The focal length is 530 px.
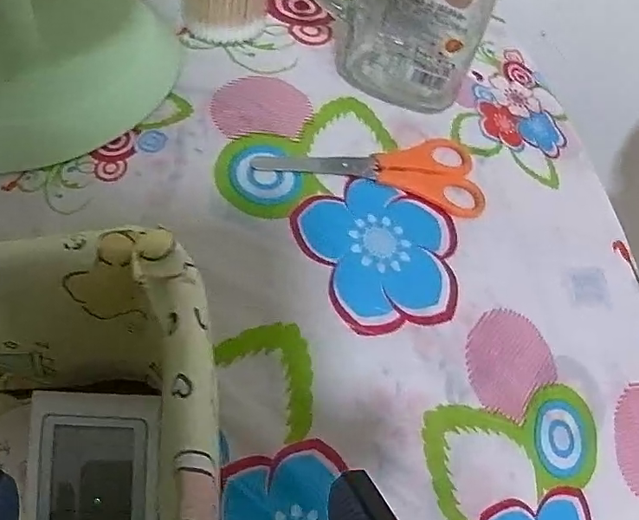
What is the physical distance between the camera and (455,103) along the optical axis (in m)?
0.33

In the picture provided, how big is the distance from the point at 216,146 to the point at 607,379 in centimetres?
24.0

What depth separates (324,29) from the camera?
0.35 metres

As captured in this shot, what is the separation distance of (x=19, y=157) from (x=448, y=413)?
0.25 meters

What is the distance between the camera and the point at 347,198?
27.2 cm

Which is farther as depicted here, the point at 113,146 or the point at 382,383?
the point at 113,146

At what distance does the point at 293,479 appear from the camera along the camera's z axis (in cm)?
19.5

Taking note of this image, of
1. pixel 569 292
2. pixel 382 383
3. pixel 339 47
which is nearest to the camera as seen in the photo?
pixel 382 383

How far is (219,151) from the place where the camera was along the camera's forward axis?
0.898ft

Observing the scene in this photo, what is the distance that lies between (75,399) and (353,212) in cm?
16.2

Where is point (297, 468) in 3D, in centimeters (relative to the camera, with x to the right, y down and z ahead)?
(-0.6, 8.0, 19.8)

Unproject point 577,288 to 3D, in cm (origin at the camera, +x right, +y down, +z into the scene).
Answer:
(14.6, 1.0, 27.4)

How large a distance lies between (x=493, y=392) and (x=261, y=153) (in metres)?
0.16

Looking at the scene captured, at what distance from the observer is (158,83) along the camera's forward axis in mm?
286

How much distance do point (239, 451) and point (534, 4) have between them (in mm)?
453

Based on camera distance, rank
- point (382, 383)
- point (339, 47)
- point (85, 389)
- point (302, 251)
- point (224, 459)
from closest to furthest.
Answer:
point (85, 389) → point (224, 459) → point (382, 383) → point (302, 251) → point (339, 47)

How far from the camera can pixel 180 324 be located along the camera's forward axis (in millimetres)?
118

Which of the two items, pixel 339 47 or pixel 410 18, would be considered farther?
pixel 339 47

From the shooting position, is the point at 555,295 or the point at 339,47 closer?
the point at 555,295

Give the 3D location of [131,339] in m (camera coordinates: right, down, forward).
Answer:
(-0.056, 0.023, 0.151)

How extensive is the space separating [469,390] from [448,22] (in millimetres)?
181

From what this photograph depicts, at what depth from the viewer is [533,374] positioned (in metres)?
0.24

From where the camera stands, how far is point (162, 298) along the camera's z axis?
123 mm
